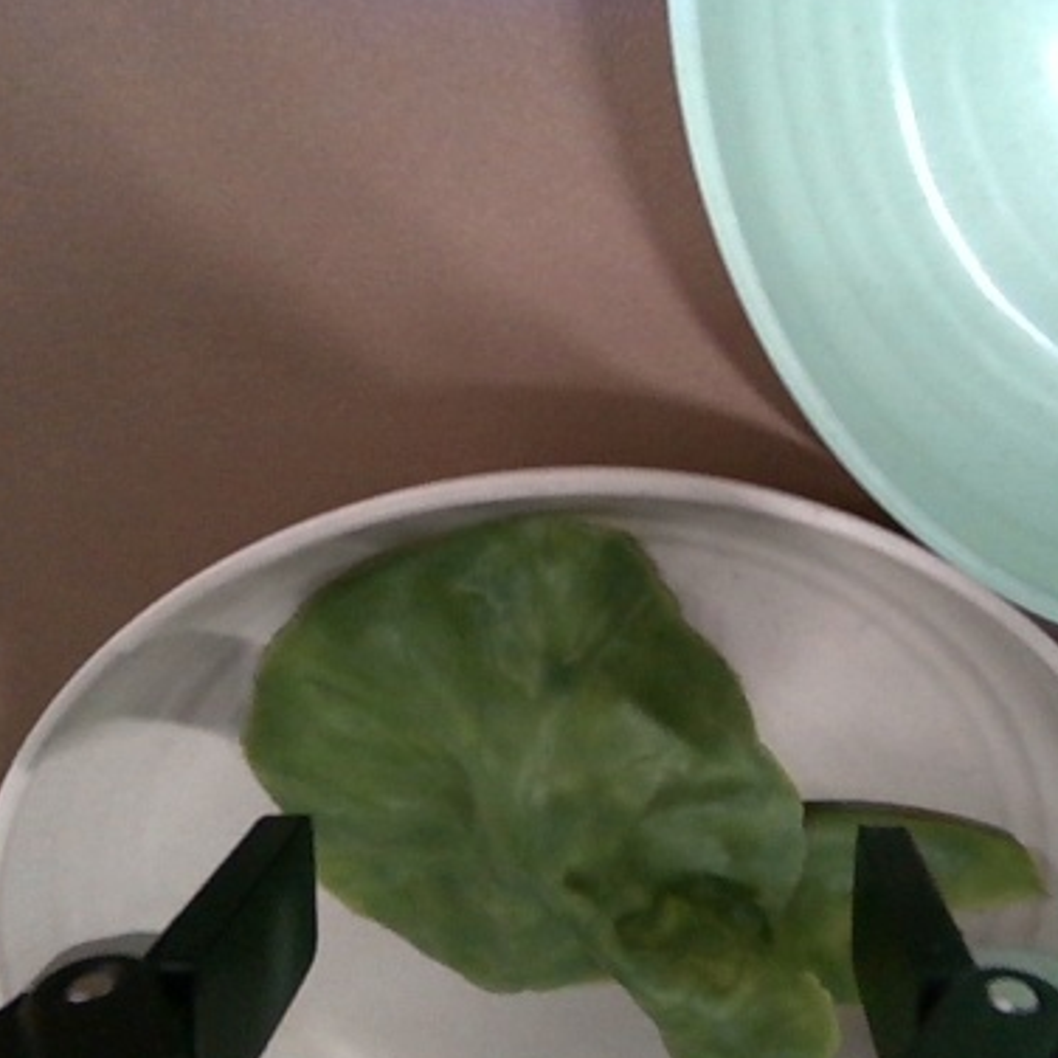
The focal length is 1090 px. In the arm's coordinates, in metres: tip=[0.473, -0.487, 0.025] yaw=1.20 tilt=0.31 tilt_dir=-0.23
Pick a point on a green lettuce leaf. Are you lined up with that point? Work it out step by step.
Green lettuce leaf: pixel (547, 778)
Spot straight below the gripper: (585, 865)
Gap right in the image ≈ -0.005 m
Gap up in the image ≈ 0.013 m
Image right, in the arm's axes = (cos(yaw), sin(yaw)) = (cos(1.20), sin(1.20)) = (0.362, 0.932)
Image up, in the arm's axes = (-sin(yaw), cos(yaw)) = (-0.932, 0.362)
Move = gap right × image right + gap up × image up = -0.005 × (0.362, 0.932) + 0.013 × (-0.932, 0.362) = (-0.014, 0.000) m
Target = tip + move = (0.473, -0.487) + (-0.014, 0.000) = (0.459, -0.487) m
Length of the move = √((-0.014)² + 0.000²) = 0.014 m
Lined up (within 0.02 m)? 0.014 < 0.02, so yes
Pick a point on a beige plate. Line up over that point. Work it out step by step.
Beige plate: pixel (980, 693)
Spot straight below the gripper: (585, 865)
Gap right in the image ≈ 0.067 m
Gap up in the image ≈ 0.014 m
Image right, in the arm's axes = (cos(yaw), sin(yaw)) = (cos(1.20), sin(1.20)) = (0.362, 0.932)
Image up, in the arm's axes = (-sin(yaw), cos(yaw)) = (-0.932, 0.362)
Move = gap right × image right + gap up × image up = 0.067 × (0.362, 0.932) + 0.014 × (-0.932, 0.362) = (0.011, 0.068) m
Target = tip + move = (0.473, -0.487) + (0.011, 0.068) = (0.484, -0.419) m
Length of the move = √(0.011² + 0.068²) = 0.069 m
Lined up before the move (within 0.02 m)? 0.069 ≥ 0.02, so no
